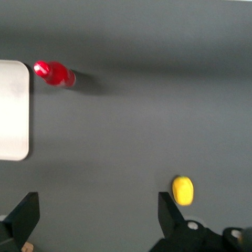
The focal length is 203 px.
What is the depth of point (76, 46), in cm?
52.8
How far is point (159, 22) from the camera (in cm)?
52.2
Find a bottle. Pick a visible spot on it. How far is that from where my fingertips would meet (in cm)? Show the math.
Where the fingertips would meet: at (96, 195), depth: about 15.5 cm
Bottle: at (54, 73), depth: about 39.2 cm
Ahead = object depth - fingertip depth = 39.2 - 15.5 = 23.7 cm
Right of the fingertips: about -9.6 cm
Down from the fingertips: about -15.6 cm
Distance = sqrt(ahead^2 + right^2 + down^2) = sqrt(23.7^2 + (-9.6)^2 + (-15.6)^2) = 30.0 cm
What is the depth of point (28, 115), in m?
0.55
